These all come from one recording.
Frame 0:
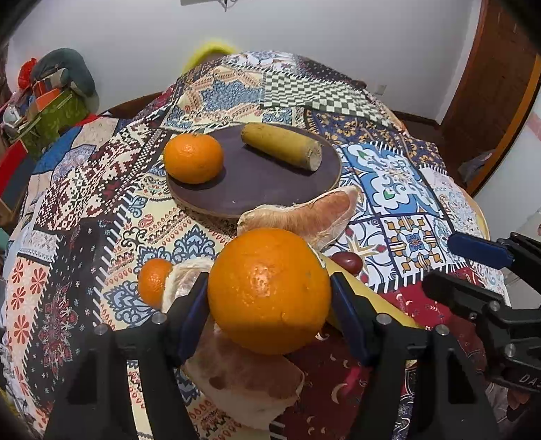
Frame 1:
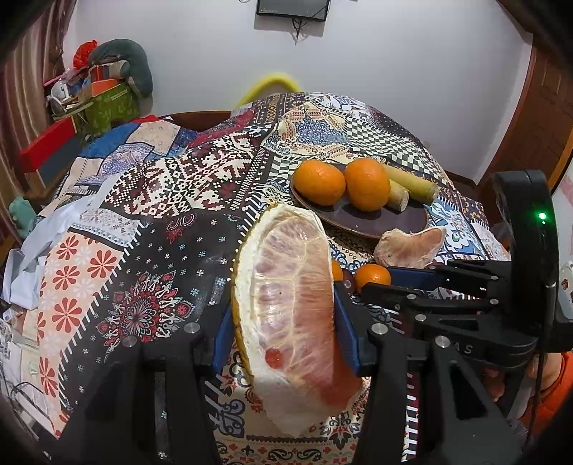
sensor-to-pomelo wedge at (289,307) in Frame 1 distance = 0.092 meters
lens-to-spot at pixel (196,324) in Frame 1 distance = 0.077 meters
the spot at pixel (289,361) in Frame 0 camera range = 0.111 meters
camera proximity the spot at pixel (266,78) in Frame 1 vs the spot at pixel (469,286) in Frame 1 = the spot at pixel (469,286) in Frame 1
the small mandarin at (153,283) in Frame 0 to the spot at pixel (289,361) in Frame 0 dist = 0.102 meters
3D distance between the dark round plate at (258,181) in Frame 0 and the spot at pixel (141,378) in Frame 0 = 0.205 meters
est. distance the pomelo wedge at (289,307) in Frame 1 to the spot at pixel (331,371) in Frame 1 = 0.037 meters
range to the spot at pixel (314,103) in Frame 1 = 0.495 meters
